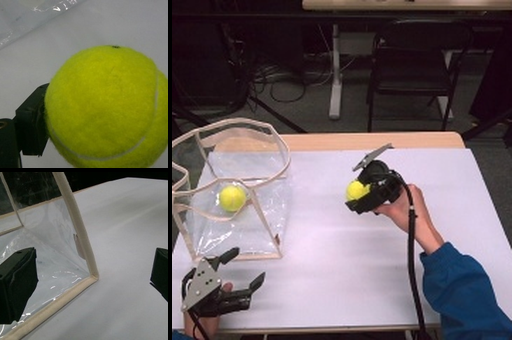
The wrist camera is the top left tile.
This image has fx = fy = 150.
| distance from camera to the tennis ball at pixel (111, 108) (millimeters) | 57 |
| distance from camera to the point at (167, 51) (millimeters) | 237 |
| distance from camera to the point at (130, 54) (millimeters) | 68 |
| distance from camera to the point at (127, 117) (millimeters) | 56 |
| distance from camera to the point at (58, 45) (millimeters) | 248 |
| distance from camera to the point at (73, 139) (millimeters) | 61 |
